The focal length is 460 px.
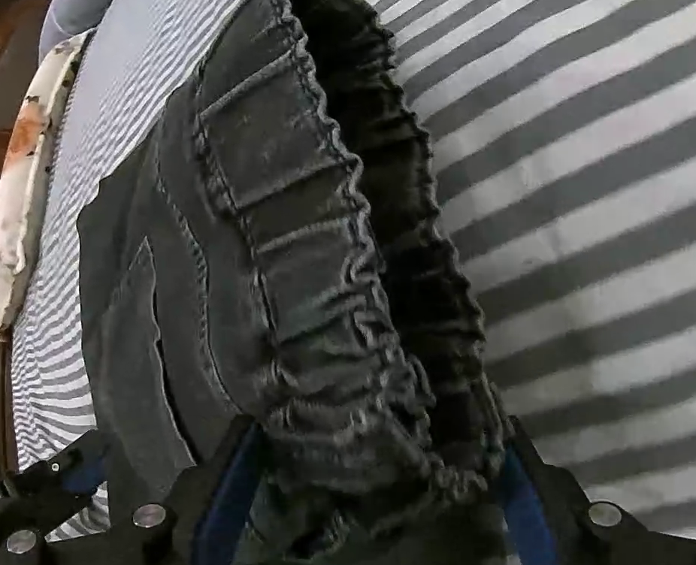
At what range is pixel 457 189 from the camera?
0.403 ft

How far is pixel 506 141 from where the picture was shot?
11.3 centimetres

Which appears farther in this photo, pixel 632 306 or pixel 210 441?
pixel 210 441

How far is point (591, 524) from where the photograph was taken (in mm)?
65

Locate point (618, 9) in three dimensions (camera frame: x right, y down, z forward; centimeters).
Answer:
(6.9, -7.3, 9.0)

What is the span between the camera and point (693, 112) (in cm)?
7.8

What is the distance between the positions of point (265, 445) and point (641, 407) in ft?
0.298

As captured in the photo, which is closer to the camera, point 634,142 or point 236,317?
point 634,142

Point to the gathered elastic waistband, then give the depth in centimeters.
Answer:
(331, 246), 9.5 centimeters

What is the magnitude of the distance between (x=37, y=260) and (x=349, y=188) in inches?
33.09

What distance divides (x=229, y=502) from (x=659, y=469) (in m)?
0.097

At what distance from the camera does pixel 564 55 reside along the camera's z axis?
101 mm

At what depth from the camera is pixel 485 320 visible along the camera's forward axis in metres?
0.116

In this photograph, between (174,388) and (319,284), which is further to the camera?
(174,388)

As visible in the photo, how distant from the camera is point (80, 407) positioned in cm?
35.4

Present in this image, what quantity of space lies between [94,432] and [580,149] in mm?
296

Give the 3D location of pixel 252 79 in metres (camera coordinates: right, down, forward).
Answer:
(-0.024, -0.050, 0.104)

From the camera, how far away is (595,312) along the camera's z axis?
0.097 metres
